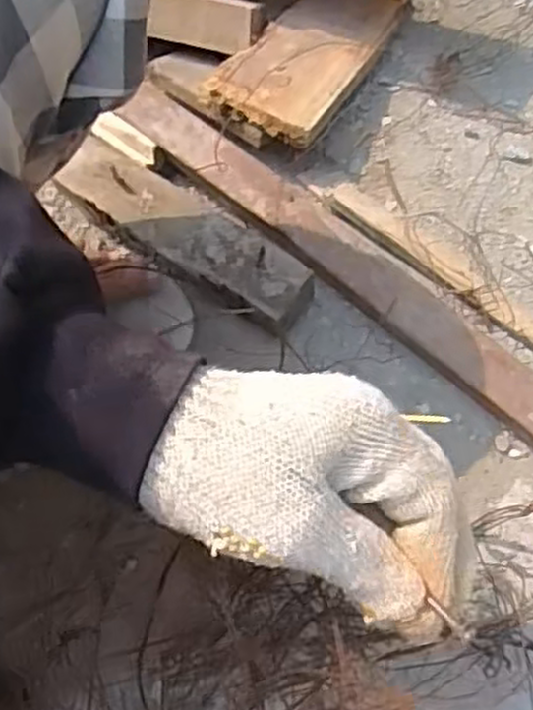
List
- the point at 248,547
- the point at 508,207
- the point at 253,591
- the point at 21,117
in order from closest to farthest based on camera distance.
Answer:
the point at 248,547
the point at 21,117
the point at 253,591
the point at 508,207

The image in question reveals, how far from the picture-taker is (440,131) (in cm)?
59.7

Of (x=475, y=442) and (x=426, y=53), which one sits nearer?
(x=475, y=442)

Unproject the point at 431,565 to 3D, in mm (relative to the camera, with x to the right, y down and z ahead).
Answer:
(59, 75, 266)

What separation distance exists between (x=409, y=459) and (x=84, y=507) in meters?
0.299

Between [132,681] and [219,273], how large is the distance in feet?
0.854

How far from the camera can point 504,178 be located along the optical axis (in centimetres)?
57.5

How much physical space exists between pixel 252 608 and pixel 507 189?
1.180 ft

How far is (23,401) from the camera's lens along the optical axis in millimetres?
243

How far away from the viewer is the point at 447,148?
0.591 m

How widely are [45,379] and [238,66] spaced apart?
0.401 meters

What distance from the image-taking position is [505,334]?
0.531 meters

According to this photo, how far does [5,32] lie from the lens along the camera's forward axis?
0.273 meters

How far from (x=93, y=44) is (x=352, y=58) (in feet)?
1.102

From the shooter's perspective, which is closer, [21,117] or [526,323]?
[21,117]

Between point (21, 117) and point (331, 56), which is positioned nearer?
point (21, 117)

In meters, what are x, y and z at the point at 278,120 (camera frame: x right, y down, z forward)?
(0.010, -0.167, 0.542)

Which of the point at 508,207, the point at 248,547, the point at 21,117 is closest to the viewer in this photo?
the point at 248,547

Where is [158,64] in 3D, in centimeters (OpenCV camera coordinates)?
(-8.3, -22.9, 61.1)

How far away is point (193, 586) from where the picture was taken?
19.03 inches

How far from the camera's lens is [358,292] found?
1.710ft

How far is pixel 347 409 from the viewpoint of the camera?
25.6 cm

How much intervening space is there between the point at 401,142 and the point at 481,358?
205mm
